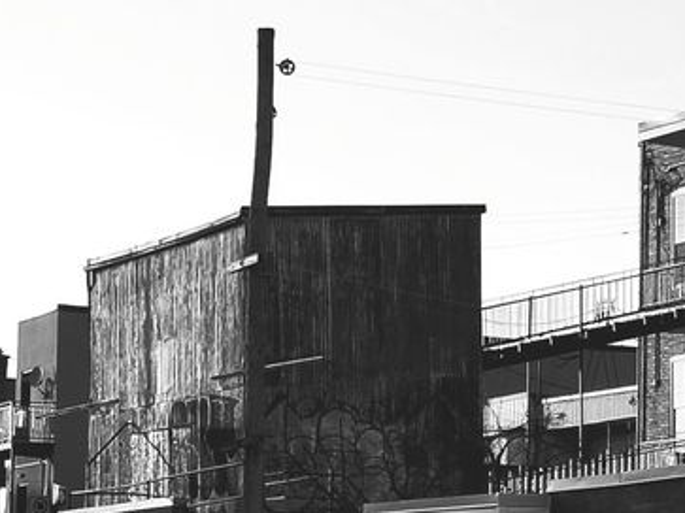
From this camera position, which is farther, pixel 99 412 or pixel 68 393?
pixel 68 393

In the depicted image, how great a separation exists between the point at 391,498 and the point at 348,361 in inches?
116

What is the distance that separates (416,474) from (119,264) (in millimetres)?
11226

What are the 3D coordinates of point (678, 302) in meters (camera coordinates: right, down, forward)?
(6.03, 0.83, 42.18)

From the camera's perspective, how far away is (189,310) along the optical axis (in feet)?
165

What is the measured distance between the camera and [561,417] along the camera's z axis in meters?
63.5

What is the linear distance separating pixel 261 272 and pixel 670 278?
1406 centimetres

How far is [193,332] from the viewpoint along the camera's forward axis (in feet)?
163

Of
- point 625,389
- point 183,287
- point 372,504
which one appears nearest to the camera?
point 372,504

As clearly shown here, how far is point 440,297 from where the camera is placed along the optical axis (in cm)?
4693

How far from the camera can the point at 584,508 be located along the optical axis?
35826 mm

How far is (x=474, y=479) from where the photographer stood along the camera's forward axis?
46.4m

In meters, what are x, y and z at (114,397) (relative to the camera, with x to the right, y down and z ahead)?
(-5.18, 3.20, 54.06)

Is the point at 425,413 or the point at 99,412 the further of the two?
the point at 99,412

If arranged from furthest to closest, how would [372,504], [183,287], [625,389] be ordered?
[625,389] → [183,287] → [372,504]

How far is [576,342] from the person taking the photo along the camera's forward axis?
142 ft

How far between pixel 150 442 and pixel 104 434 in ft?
10.9

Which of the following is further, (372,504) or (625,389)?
(625,389)

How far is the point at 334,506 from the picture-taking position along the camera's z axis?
45.9m

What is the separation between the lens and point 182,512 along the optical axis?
4748 cm

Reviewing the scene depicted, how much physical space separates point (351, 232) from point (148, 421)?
25.2 feet

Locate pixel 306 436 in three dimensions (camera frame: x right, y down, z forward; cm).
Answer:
(-70, 353, 4632)

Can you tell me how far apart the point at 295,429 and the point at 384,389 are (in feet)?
6.41
